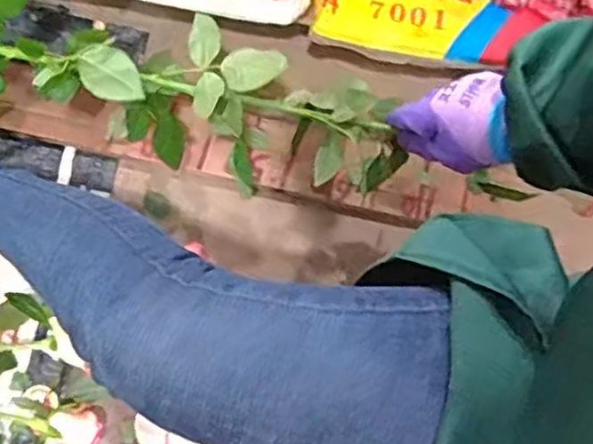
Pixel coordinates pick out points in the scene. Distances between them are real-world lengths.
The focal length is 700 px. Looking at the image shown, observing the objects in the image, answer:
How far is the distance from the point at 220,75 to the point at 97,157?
0.23m

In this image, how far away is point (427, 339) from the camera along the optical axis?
43.1 centimetres

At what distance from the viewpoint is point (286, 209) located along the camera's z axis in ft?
2.66

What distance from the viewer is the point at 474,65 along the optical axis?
2.621 ft

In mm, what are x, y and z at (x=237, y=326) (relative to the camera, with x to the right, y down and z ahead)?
(-34, 59, 398)

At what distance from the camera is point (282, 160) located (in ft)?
2.65

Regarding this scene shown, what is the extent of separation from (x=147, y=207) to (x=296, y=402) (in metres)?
0.44

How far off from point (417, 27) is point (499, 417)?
1.592 ft

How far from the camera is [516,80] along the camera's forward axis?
55.4cm

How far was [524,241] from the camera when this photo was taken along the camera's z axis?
503 millimetres

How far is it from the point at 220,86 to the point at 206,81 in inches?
0.63

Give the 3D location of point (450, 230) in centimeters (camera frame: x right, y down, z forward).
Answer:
(10.1, 0.5, 50.0)

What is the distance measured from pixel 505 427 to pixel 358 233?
0.42 m

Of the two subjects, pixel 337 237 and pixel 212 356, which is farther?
pixel 337 237

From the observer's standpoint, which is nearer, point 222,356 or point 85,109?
point 222,356

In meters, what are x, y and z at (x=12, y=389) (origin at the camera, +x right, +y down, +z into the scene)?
(-0.303, 0.181, 0.708)

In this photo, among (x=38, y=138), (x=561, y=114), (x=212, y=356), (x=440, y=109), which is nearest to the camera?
(x=212, y=356)

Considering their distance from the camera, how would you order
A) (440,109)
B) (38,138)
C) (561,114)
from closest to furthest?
(561,114) → (440,109) → (38,138)

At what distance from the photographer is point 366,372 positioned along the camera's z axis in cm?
41.3

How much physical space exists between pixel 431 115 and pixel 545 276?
0.20m

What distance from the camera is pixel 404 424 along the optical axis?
415 mm

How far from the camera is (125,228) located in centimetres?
46.7

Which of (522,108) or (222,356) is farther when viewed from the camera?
(522,108)
